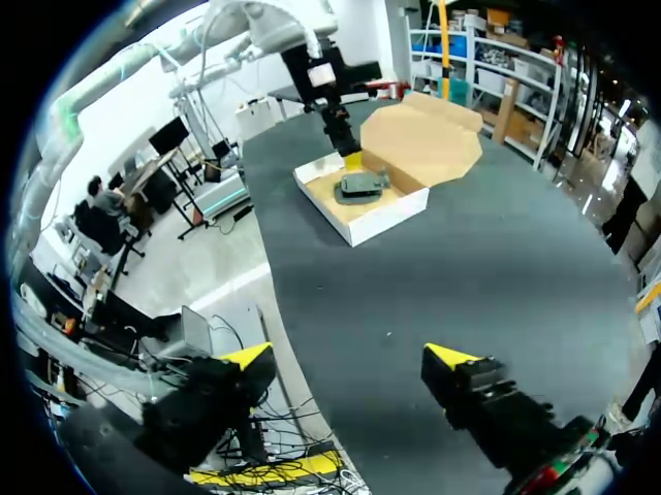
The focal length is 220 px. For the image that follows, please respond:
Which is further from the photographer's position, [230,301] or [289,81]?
[289,81]

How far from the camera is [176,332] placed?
735 mm

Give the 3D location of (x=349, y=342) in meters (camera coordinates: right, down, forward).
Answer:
(0.004, 0.087, 0.229)

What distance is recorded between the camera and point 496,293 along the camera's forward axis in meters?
0.23

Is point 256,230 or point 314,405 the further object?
point 256,230

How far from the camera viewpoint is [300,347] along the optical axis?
9.21 inches

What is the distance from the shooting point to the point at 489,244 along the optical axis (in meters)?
0.28

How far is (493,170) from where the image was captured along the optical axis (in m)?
0.39

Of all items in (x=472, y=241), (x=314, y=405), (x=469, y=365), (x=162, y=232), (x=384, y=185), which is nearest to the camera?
(x=469, y=365)

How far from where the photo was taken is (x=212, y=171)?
4.681 ft

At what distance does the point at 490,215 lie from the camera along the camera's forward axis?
30.8 centimetres

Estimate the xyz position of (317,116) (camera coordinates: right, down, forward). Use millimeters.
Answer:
(-110, -582, 697)

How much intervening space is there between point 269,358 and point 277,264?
0.723 ft

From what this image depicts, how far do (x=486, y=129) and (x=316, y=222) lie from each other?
9.672ft

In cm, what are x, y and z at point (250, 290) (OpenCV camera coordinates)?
(-56.2, 15.2, 118.8)

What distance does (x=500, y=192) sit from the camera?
340 mm

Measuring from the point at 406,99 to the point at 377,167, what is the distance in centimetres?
17.9

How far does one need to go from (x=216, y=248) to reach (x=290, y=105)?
2.38 metres

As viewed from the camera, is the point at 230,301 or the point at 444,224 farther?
the point at 230,301

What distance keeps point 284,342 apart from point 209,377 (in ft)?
3.30

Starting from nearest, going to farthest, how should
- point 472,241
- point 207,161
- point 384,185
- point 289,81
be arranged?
point 472,241 < point 384,185 < point 207,161 < point 289,81

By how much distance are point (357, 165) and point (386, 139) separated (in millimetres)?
84

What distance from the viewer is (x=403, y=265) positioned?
0.28 meters
